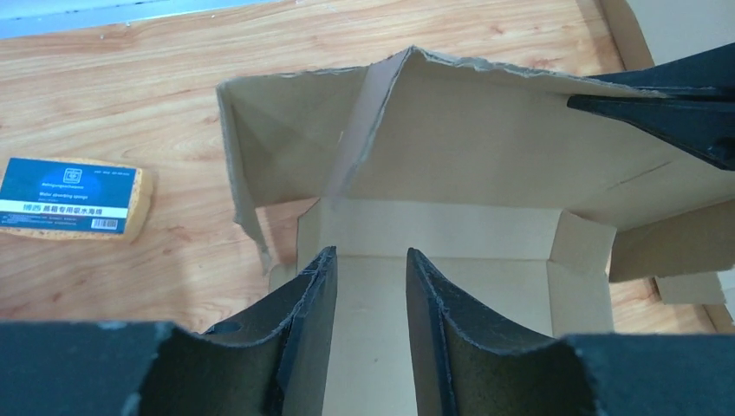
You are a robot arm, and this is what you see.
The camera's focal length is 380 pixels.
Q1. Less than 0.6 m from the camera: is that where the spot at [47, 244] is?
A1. yep

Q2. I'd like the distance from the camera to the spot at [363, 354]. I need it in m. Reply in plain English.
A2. Measured from the camera, the spot at [363, 354] is 0.353 m away.

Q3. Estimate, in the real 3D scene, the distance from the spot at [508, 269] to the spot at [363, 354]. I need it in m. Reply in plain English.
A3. As the crow flies, the spot at [508, 269] to the spot at [363, 354] is 0.174 m.

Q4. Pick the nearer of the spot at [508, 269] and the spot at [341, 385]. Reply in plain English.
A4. Comparing the spot at [508, 269] with the spot at [341, 385], the nearer to the camera is the spot at [341, 385].

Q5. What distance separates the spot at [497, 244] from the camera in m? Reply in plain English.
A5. The spot at [497, 244] has a depth from the camera of 0.392 m.

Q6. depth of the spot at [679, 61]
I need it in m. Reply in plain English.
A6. The camera sees the spot at [679, 61] at a depth of 0.141 m.

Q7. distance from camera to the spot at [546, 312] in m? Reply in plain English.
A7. The range from the camera to the spot at [546, 312] is 0.390 m.

